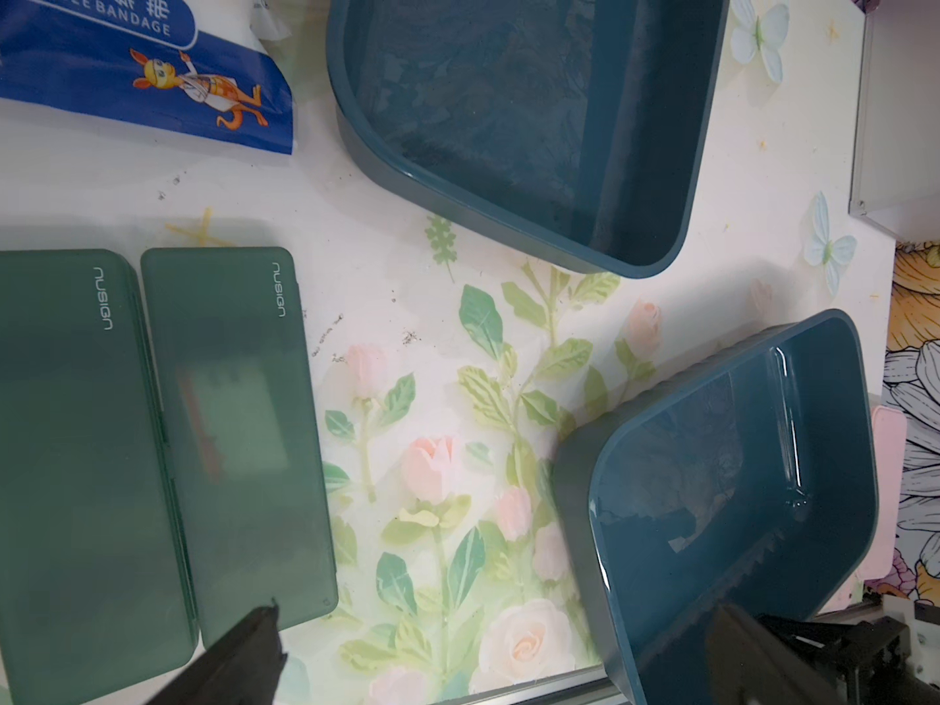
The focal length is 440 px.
[INFO] left/right shift for the small blue packet at pixel (x=112, y=58) (inches; count right as positive): -7.0
[INFO] the small blue packet at pixel (x=112, y=58) depth along approach from fingertips (inches): 7.2
[INFO] Cam-frame TCP up/down to face the small blue packet at pixel (x=112, y=58): up
